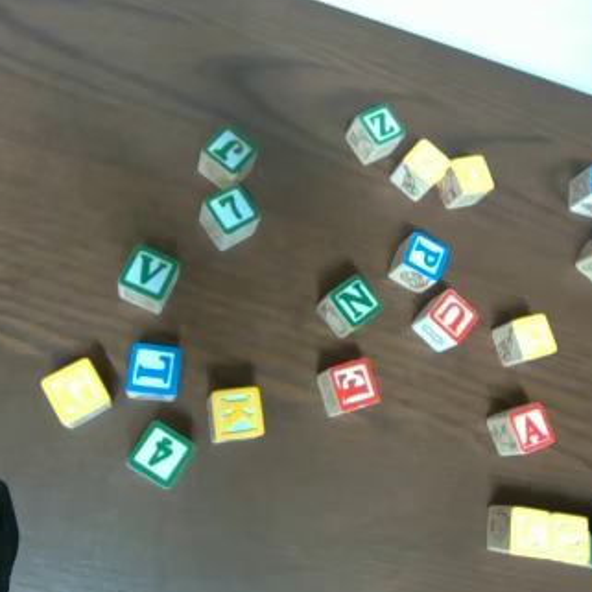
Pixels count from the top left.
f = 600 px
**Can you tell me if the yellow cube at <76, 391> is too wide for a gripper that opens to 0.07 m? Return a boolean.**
false

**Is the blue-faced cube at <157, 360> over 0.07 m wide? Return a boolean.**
false

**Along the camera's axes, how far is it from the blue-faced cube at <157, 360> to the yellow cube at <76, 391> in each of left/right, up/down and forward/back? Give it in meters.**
0.04 to the left / 0.02 down / 0.02 back

